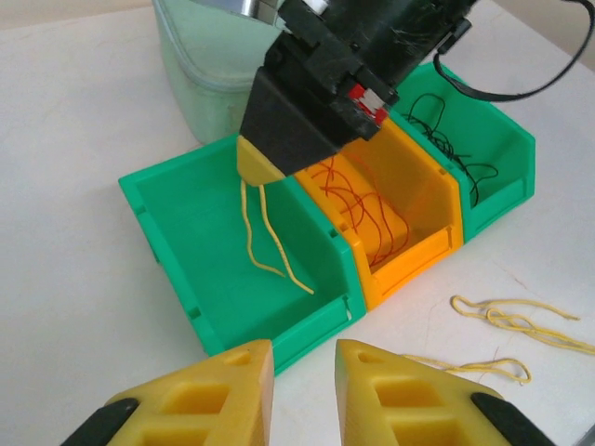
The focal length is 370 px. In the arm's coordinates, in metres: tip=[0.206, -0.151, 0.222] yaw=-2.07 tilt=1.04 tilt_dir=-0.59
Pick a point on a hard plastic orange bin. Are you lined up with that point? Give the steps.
Hard plastic orange bin: at (391, 200)
Going straight down, the gripper lands at: (261, 427)
Error right in the picture ~ 0.124 m
Error up in the picture ~ 0.208 m
Picture right, in the arm's axes = (cos(yaw), sin(yaw)) = (cos(-2.07), sin(-2.07)) = (-0.479, -0.878)
Picture up, in the arm's axes = (-sin(yaw), cos(yaw)) = (0.878, -0.479)
Move = error right * picture right + error up * picture up = 0.124 * (-0.479, -0.878) + 0.208 * (0.878, -0.479) = (0.123, -0.209) m
New position = tip + move = (0.206, -0.151) + (0.123, -0.209) = (0.329, -0.360) m
Length of the move = sqrt(0.123**2 + (-0.209)**2) = 0.243 m
Lined up (within 0.02 m)? 0.243 >= 0.02, so no
